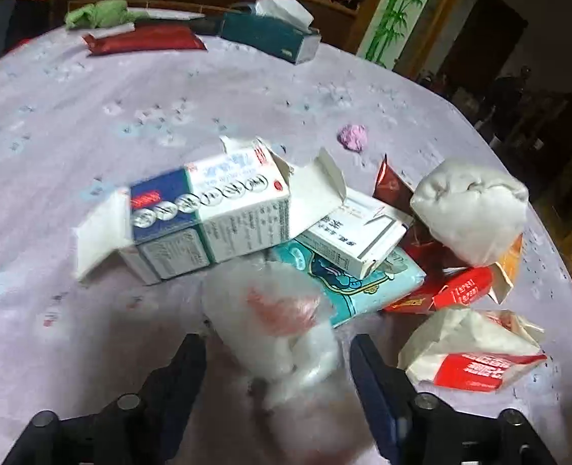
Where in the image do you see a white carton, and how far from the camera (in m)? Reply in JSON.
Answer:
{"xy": [204, 211], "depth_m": 0.122}

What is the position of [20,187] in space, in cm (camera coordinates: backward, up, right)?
(-15.0, 3.5, -17.6)

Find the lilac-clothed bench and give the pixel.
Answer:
(2, 237)

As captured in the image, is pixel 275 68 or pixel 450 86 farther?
pixel 450 86

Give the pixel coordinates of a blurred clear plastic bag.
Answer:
[280,323]

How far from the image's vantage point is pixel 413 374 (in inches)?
4.96

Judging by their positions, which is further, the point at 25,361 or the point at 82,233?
the point at 82,233

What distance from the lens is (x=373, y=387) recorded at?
0.084 metres

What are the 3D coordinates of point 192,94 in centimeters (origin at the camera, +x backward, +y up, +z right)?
(-28.1, 13.9, -9.2)

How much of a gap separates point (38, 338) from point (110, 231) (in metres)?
0.063

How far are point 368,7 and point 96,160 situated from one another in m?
1.060

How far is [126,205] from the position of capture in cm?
12.4

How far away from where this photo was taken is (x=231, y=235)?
134 millimetres

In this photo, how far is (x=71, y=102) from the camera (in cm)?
22.5

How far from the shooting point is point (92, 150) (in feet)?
0.626

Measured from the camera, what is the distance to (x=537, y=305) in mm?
236

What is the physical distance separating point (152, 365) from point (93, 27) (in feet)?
1.876

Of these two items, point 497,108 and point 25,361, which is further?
point 497,108

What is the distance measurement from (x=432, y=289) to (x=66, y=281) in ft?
0.624

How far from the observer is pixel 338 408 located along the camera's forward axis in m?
0.127
